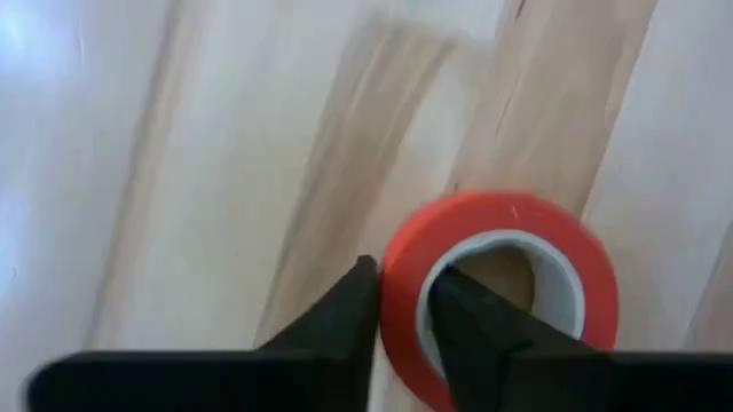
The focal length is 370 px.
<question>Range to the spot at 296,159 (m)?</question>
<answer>0.119 m.</answer>
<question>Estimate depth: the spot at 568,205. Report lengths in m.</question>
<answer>0.118 m.</answer>
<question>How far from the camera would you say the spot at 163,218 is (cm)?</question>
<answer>12.1 cm.</answer>
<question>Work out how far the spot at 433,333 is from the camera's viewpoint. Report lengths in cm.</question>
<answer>9.8 cm.</answer>
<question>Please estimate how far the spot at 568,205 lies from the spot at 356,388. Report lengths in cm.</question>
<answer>8.9 cm.</answer>
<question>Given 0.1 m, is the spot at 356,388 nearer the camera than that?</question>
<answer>Yes.</answer>
